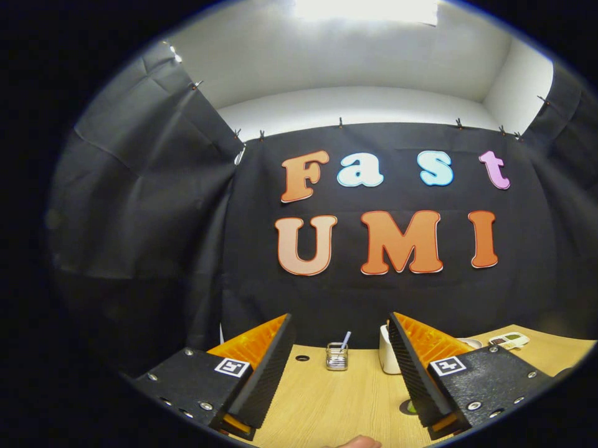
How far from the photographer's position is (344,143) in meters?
1.027

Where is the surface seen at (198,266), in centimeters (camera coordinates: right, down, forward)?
(-48.6, 21.4, 86.5)

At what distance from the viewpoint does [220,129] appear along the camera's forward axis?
1.065 metres

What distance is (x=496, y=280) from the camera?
512mm

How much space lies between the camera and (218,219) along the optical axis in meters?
1.026

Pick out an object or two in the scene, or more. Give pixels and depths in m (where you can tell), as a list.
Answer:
- light wooden table [325, 404]
- small clear glass cup [336, 356]
- white container [387, 359]: 0.401 m

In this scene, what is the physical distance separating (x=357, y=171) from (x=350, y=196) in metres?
0.161

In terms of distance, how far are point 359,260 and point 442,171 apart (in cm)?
63.0

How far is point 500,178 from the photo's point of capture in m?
0.631

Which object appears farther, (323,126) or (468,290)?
(323,126)

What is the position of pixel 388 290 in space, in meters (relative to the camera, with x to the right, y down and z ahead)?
(0.327, 0.289, 0.678)

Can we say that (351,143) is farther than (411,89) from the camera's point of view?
No

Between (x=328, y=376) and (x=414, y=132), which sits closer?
(x=328, y=376)

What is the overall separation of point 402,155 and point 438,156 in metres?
0.194

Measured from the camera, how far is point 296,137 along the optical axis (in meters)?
1.183

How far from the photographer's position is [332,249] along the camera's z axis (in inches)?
31.93

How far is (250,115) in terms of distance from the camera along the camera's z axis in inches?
77.49

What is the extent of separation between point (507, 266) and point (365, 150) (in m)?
0.956
